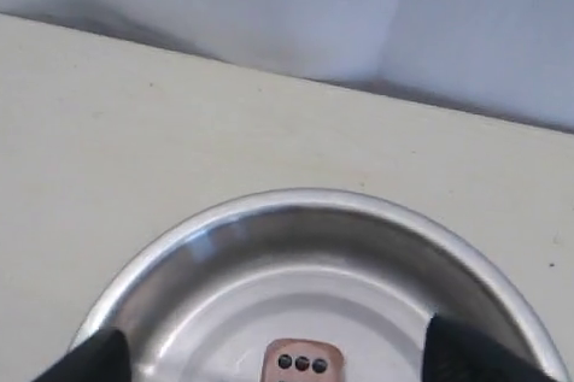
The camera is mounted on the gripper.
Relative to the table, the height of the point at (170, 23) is 0.7 inches.
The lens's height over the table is 10.0 inches.
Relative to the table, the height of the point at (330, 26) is 1.6 inches.
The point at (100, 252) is 0.0 inches above the table.
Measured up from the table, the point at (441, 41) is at 1.7 inches.
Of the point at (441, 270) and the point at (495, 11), the point at (495, 11) is higher.
